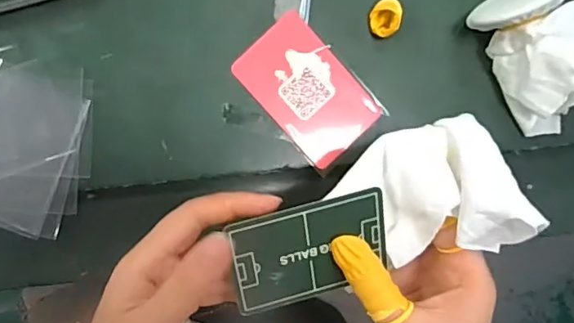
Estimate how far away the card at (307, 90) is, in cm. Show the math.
Endpoints: (259, 37), (354, 142)
True size ≈ 8.7 cm
Apparent size = sqrt((354 - 259)^2 + (142 - 37)^2) = 142 px
Focal length ≈ 510 px
Distance = focal length * true size / apparent size = 510 * 8.7 / 142 = 31.2 cm
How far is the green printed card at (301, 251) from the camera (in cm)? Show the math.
Endpoints: (233, 270), (384, 232)
True size ≈ 8.1 cm
Apparent size = sqrt((384 - 233)^2 + (270 - 232)^2) = 156 px
Distance = focal length * true size / apparent size = 510 * 8.1 / 156 = 26.5 cm
